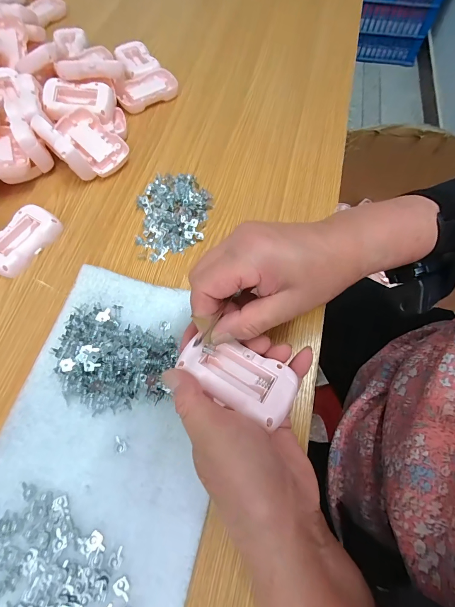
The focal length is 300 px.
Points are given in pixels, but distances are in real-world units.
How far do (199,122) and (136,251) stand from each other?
0.228 meters

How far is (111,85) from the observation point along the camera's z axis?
1.392 ft

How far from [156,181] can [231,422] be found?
311 mm

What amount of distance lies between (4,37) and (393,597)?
2.418ft

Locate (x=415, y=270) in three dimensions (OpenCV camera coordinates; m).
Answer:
(0.163, -0.029, 0.264)

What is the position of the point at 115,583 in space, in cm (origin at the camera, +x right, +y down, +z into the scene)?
(-8.1, 20.2, 22.0)

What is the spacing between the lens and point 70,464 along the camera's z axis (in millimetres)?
251

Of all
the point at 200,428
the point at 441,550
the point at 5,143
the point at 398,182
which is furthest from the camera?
the point at 398,182

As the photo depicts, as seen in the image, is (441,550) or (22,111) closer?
(441,550)

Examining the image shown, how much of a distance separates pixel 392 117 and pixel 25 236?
1.903 metres

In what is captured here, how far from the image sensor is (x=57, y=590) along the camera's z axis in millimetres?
218

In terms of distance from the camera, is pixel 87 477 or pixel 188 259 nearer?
pixel 87 477

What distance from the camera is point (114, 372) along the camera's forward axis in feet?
0.868

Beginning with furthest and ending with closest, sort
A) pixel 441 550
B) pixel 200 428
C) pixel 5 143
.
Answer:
1. pixel 5 143
2. pixel 441 550
3. pixel 200 428

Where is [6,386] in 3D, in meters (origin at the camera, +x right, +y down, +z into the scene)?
(-0.209, 0.078, 0.287)

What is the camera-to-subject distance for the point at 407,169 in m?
0.966

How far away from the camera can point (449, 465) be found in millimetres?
224

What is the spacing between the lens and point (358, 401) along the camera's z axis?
341 millimetres

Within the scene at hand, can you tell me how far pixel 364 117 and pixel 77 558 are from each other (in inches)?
77.79

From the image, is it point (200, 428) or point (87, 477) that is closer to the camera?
point (200, 428)

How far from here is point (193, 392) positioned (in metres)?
0.194

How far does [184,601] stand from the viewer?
21.7cm

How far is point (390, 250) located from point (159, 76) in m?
0.443
